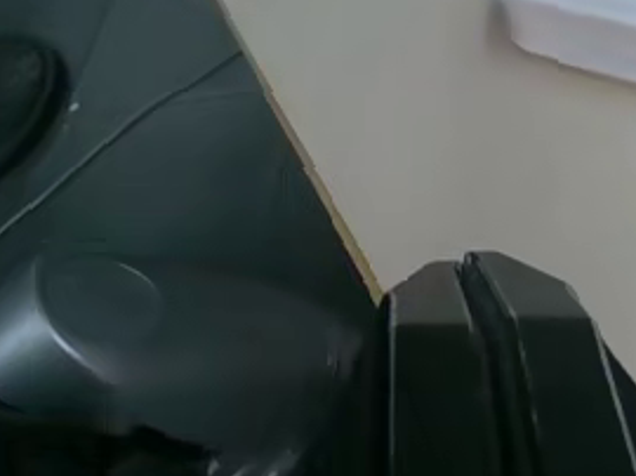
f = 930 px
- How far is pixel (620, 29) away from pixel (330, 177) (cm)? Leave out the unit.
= 7.6
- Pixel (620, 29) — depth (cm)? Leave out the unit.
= 18.8
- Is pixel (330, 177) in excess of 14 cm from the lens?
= yep
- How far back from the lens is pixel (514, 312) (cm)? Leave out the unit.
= 7.4
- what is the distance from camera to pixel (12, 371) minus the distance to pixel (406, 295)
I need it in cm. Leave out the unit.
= 33.6
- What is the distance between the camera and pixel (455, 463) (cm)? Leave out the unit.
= 6.3
